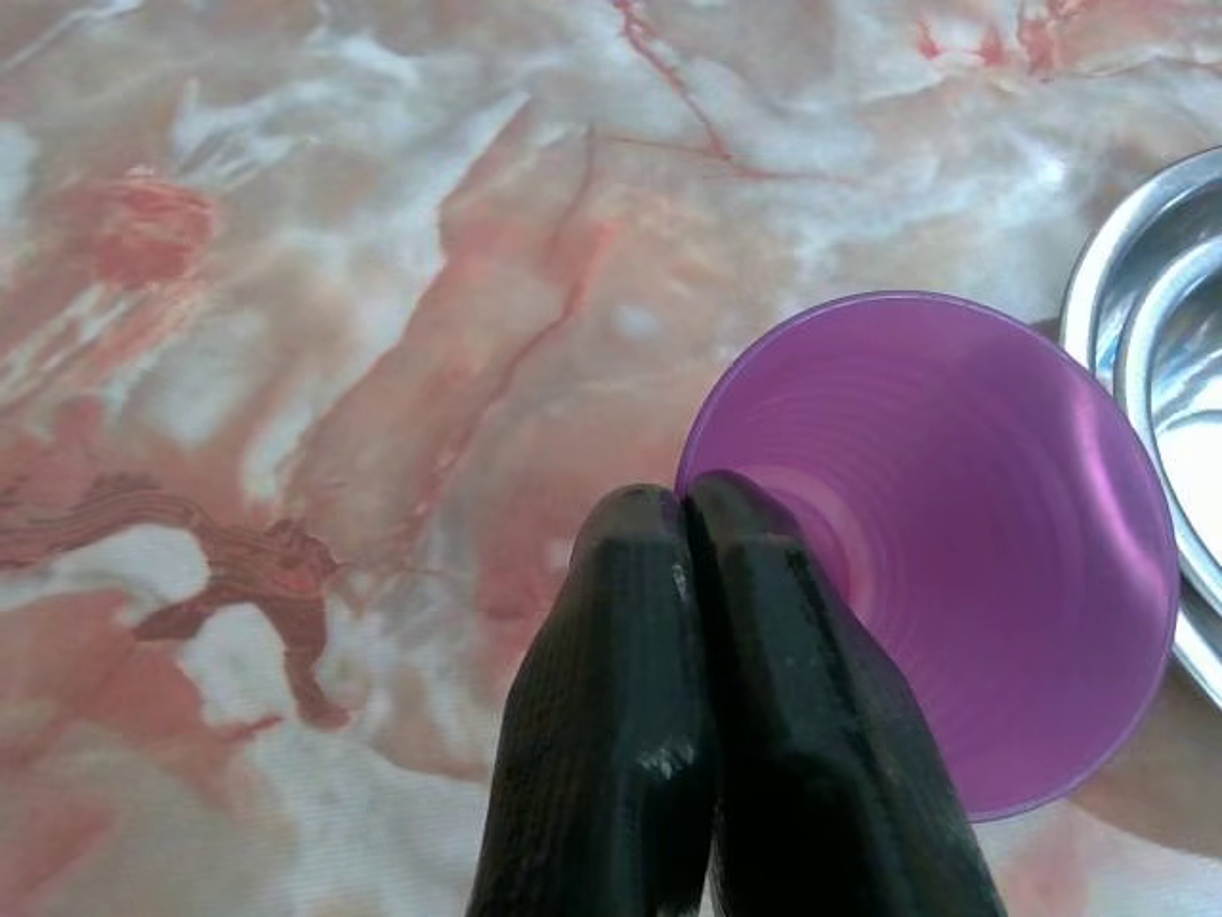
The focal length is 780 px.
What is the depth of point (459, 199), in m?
0.24
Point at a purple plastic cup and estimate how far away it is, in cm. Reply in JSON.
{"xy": [974, 491], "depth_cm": 14.4}
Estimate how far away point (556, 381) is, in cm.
21.4
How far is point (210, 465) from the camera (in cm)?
20.2
